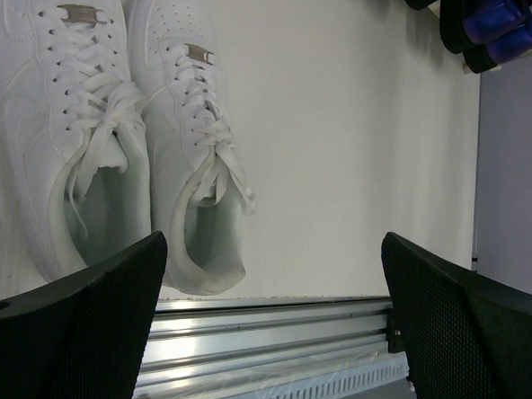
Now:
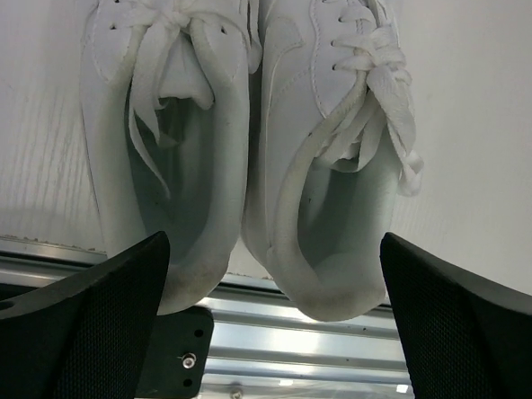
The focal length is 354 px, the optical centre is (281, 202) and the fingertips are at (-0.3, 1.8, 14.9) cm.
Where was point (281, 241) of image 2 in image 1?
[176, 251]
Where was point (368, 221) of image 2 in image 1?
[228, 234]
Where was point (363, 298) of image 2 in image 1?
[234, 275]
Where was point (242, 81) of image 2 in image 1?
[146, 154]
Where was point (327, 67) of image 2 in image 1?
[191, 144]
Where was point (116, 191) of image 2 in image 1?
[64, 232]
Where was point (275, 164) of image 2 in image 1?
[166, 203]
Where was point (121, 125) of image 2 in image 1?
[63, 188]
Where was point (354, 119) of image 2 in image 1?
[210, 171]
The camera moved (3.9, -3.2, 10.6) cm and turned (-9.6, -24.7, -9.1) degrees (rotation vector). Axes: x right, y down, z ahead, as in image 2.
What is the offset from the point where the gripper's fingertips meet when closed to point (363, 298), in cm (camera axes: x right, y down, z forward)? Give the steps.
Match in image 1: (234, 275)
Lens distortion: small
With the camera's turn undone = (234, 275) rotated by (9.6, 24.7, 9.1) degrees = (383, 219)
Parallax in y = 219 - 298 = -79 px
Pixels from centre = 219 - 202 = 17 px
Depth = (focal length * move down - pixels from centre * move ahead) / parallax = (354 * (-3.2) - 17 * 10.6) / (-79) = (-1132.8 - 180.2) / (-79) = -1313 / (-79) = 16.6 cm
Right of the camera = (x - centre x) * depth / focal length = (363 - 281) * 16.6 / 354 = 3.8 cm
Down from the camera = (y - centre y) * depth / focal length = (298 - 202) * 16.6 / 354 = 4.5 cm
From the fingertips = (right, down, depth) - fingertips = (3.8, 4.5, 16.6) - (-0.3, 1.8, 14.9) = (4.1, 2.7, 1.7) cm
Is that point where the fingertips would close? no
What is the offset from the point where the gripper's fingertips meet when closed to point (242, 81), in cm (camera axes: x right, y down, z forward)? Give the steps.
Match in image 1: (146, 154)
Lens distortion: small
With the camera's turn undone = (146, 154) rotated by (9.6, 24.7, 9.1) degrees = (316, 87)
Parallax in x = 316 - 242 = 74 px
Pixels from centre = 316 - 281 = 35 px
Depth = (focal length * move right - pixels from centre * move ahead) / parallax = (354 * 3.9 - 35 * 10.6) / 74 = (1380.6 - 371) / 74 = 1009.6 / 74 = 13.6 cm
Right of the camera = (x - centre x) * depth / focal length = (242 - 281) * 13.6 / 354 = -1.5 cm
Down from the camera = (y - centre y) * depth / focal length = (81 - 202) * 13.6 / 354 = -4.6 cm
From the fingertips = (right, down, depth) - fingertips = (-1.5, -4.6, 13.6) - (-0.3, 1.8, 14.9) = (-1.2, -6.4, -1.3) cm
Is that point where the fingertips would close? no
